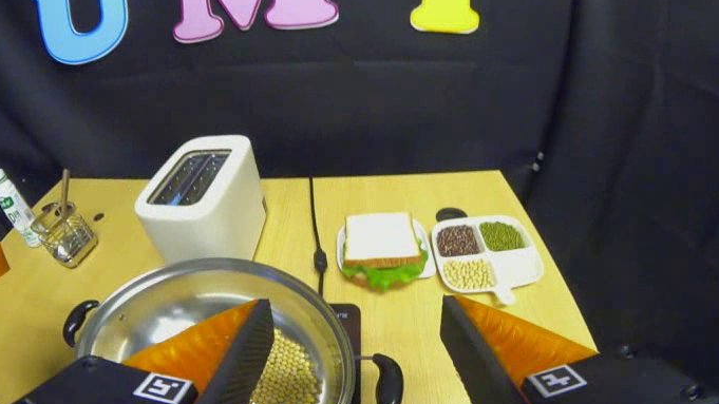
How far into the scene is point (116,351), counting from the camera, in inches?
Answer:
Roughly 10.4 inches.
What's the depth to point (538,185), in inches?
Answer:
36.6 inches from the camera.
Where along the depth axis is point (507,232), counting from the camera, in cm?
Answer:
Depth: 50.0 centimetres.
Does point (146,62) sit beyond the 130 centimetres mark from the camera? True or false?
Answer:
False
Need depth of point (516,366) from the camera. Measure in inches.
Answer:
It's roughly 3.5 inches from the lens.
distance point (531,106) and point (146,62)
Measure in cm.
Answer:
Looks like 96.9 centimetres.
